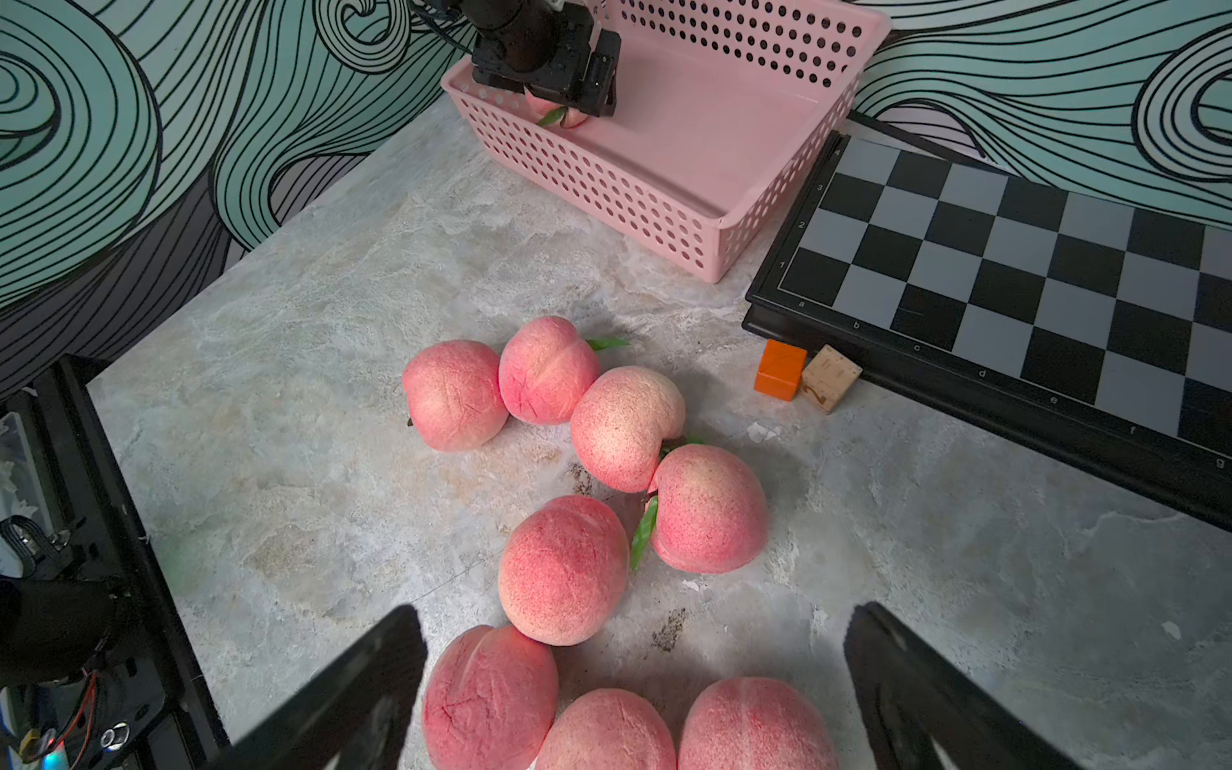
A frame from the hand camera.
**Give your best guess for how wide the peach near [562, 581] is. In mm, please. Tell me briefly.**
I'd say 71 millimetres.

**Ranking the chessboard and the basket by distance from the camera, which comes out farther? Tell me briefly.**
The basket is further away.

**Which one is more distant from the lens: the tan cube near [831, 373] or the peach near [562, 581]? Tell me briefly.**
The tan cube sits farther back.

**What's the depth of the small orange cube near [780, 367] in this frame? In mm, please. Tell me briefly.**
The depth is 311 millimetres.

